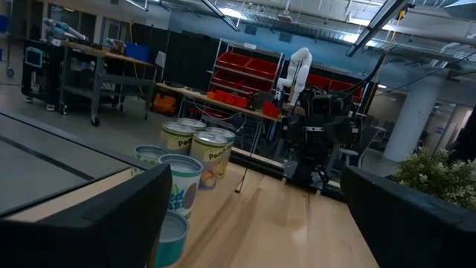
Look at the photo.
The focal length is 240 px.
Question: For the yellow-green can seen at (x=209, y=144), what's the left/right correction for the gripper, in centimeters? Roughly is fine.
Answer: Left 7 cm

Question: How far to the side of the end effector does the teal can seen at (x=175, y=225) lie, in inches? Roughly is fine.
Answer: Left 3 in

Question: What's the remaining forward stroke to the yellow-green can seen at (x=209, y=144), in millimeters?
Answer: 320 mm

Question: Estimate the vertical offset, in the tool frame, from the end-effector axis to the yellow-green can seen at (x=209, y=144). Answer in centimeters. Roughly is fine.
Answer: Down 11 cm

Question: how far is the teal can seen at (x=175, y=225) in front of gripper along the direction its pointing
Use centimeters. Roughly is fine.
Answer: 14 cm

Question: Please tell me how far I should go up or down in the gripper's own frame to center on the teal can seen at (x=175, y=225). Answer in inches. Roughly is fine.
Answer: Down 6 in

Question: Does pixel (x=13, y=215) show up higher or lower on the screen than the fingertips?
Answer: Lower

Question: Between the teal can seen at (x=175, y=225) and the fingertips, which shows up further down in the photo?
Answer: The teal can seen at (x=175, y=225)

